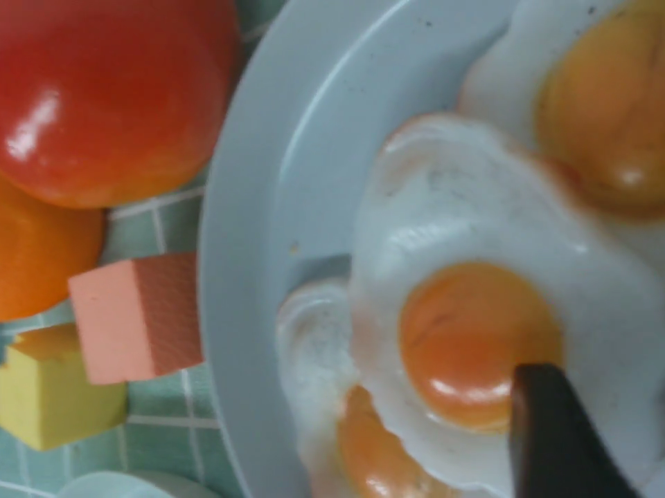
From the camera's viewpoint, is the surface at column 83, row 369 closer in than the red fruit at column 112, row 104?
no
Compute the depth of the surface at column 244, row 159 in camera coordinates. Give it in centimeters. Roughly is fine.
approximately 17 cm
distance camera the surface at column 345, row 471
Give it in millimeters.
approximately 173 mm
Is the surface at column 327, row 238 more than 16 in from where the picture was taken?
no
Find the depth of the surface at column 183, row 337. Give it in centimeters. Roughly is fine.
approximately 19 cm
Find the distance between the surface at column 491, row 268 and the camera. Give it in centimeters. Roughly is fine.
approximately 12 cm
